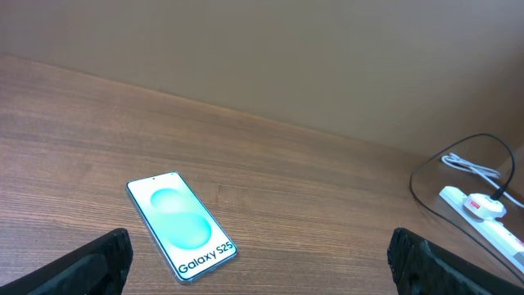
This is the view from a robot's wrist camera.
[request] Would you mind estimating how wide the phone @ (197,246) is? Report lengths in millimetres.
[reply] 68 mm
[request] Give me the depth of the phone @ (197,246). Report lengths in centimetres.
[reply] 27.8 cm
